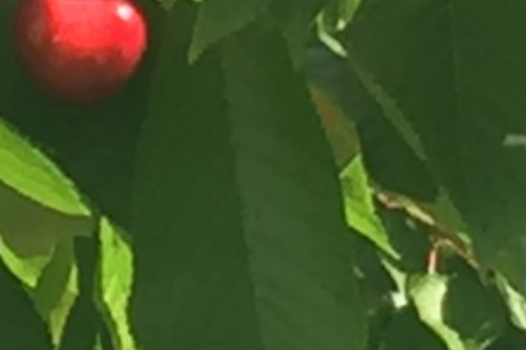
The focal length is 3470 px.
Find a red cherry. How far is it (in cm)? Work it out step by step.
Position in the image: (79, 41)
Endpoints: (12, 32), (143, 52)
Span in the image = sqrt((143 - 12)**2 + (52 - 32)**2) = 133 px
True span ~ 2.4 cm
Distance from the camera = focal length * true span / span in the image = 3470 * 2.4 / 133 = 62.6 cm
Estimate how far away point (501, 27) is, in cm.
58.7
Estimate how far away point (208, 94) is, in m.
0.594
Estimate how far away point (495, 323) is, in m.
0.896
